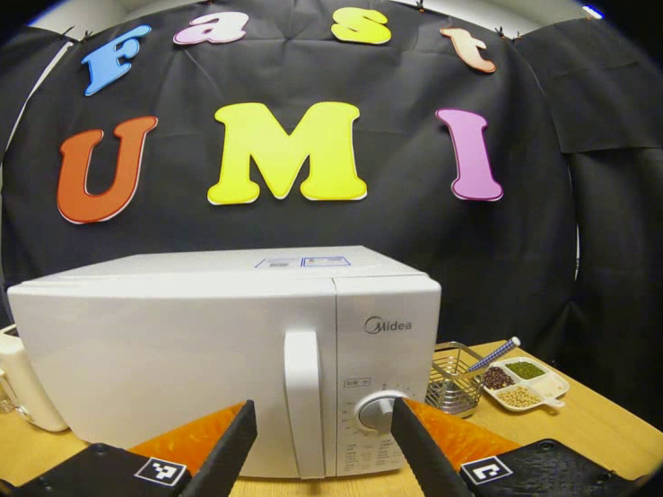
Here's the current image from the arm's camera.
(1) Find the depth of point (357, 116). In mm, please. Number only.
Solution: 612
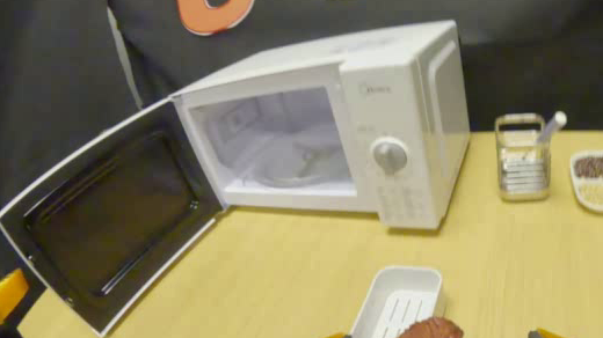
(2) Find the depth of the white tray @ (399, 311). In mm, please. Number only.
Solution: 317
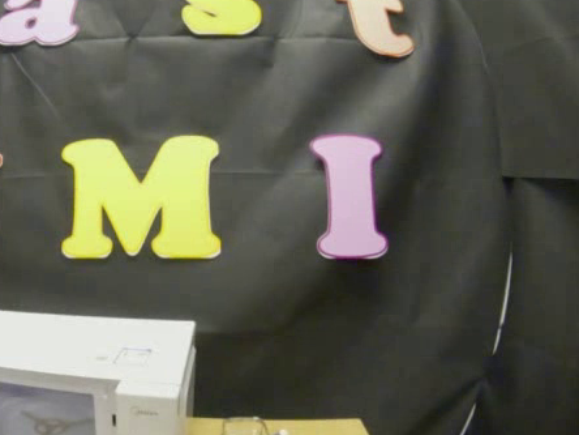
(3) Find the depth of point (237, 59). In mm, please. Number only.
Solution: 940
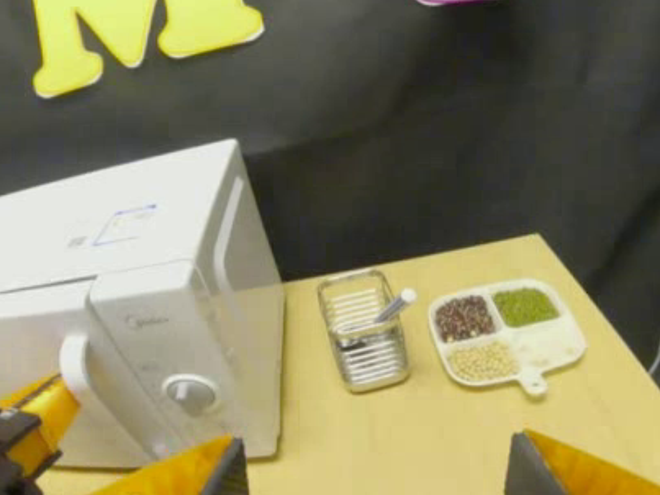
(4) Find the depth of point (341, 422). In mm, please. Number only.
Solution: 490
